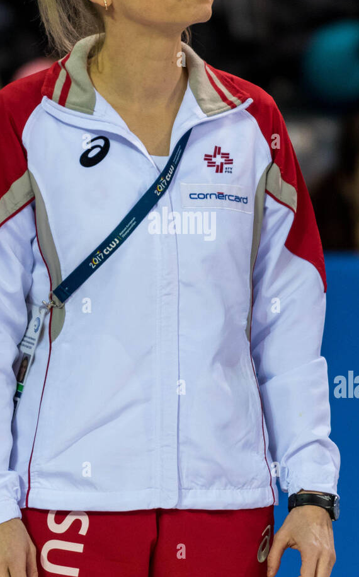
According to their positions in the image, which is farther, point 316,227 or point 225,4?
point 225,4

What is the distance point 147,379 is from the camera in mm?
3536

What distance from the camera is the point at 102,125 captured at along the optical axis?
3612 millimetres

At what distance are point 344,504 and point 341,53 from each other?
353cm

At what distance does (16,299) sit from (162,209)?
283 millimetres

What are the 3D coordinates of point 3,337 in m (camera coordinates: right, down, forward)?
(-0.29, 0.08, 3.61)

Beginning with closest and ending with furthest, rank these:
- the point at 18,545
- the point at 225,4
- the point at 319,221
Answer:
the point at 18,545 < the point at 319,221 < the point at 225,4

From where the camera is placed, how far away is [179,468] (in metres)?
3.53

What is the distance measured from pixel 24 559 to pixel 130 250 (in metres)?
0.52

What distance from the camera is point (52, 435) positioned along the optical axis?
356 centimetres

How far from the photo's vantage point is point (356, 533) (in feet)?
16.0

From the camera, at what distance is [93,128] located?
362 cm

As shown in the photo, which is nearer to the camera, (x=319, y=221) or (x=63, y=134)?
(x=63, y=134)

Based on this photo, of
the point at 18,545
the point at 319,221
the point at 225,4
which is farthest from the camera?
the point at 225,4

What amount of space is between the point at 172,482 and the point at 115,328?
260mm

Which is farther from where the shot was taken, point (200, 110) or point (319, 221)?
point (319, 221)

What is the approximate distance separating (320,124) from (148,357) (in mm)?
4499

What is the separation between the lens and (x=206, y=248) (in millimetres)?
3581

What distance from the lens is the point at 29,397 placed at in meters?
3.65

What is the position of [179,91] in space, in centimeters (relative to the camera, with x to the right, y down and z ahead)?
(0, -34, 379)

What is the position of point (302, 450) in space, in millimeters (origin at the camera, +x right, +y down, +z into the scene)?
(205, 271, 3710)

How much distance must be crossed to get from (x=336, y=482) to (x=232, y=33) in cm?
464

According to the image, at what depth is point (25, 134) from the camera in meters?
3.62
